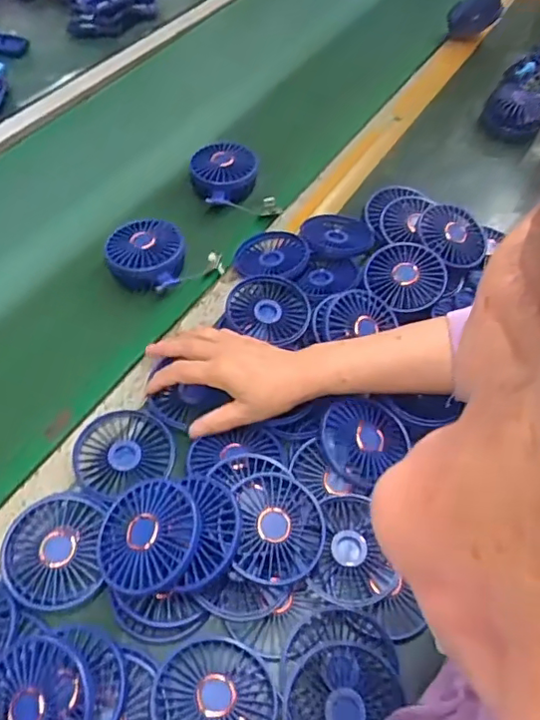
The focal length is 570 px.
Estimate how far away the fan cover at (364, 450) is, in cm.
52.4
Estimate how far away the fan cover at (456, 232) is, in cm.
69.0
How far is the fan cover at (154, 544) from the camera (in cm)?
44.7
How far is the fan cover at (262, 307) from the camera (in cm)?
62.1
